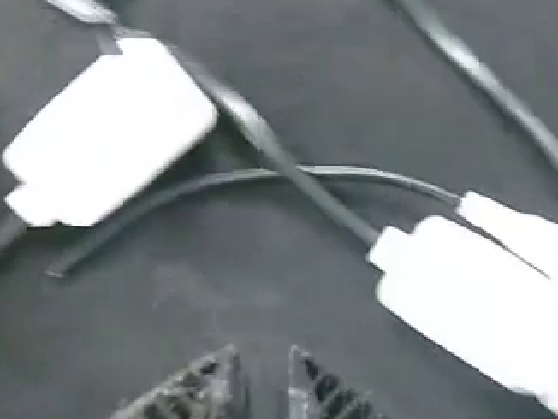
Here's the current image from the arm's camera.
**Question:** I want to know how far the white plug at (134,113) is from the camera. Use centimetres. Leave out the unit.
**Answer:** 21.2

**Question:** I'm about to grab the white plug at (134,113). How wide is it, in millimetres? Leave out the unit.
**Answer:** 35

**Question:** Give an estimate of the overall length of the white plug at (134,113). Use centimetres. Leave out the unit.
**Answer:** 6.0

